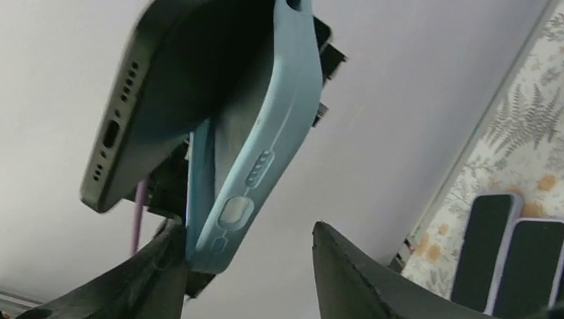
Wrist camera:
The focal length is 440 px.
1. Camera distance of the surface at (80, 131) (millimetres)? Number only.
688
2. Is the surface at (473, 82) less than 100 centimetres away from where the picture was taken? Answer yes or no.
Yes.
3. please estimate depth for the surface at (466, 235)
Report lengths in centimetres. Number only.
57.3
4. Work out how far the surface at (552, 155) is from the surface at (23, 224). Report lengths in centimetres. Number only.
79.8
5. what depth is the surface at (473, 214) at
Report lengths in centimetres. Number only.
57.3
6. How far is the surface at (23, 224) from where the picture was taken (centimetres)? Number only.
73.2
